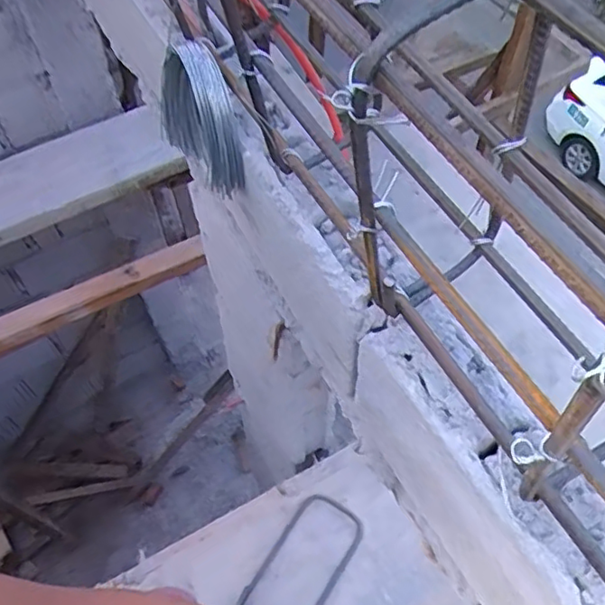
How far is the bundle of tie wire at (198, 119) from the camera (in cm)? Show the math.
Endpoints: (186, 40), (227, 196)
True span: about 19.0 cm
Span in pixels = sqrt((227 - 186)^2 + (196 - 40)^2) = 161 px
Focal length: about 620 px
Depth = focal length * true span / span in pixels = 620 * 19.0 / 161 = 73.2 cm
